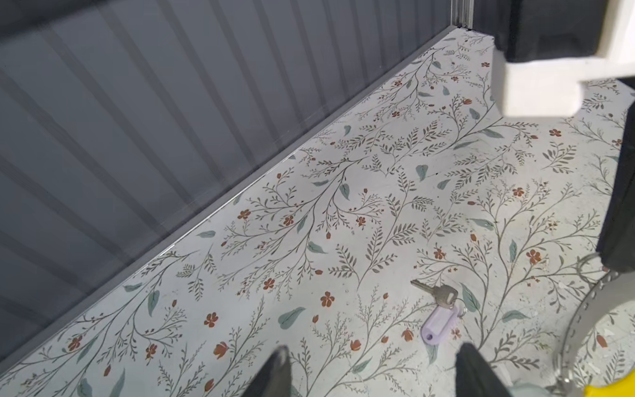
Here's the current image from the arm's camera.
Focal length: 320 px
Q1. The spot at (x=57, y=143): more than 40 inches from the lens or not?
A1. no

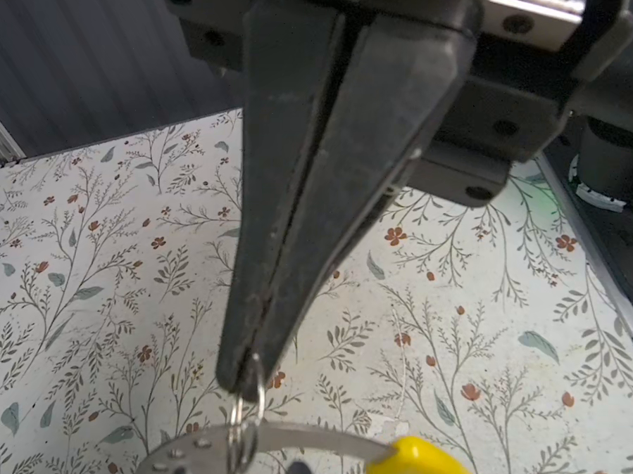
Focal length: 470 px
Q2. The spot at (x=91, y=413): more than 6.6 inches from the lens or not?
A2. yes

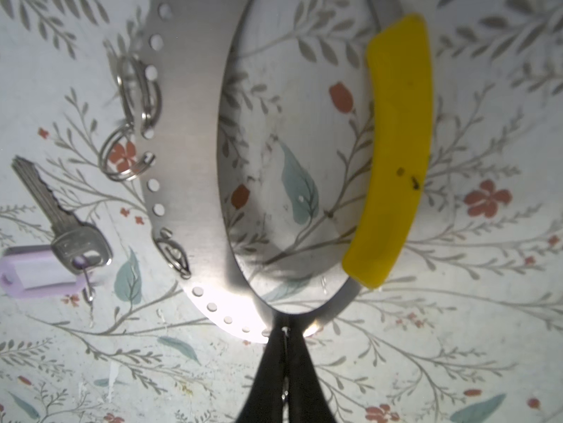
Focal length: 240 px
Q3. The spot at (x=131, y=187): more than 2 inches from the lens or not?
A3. yes

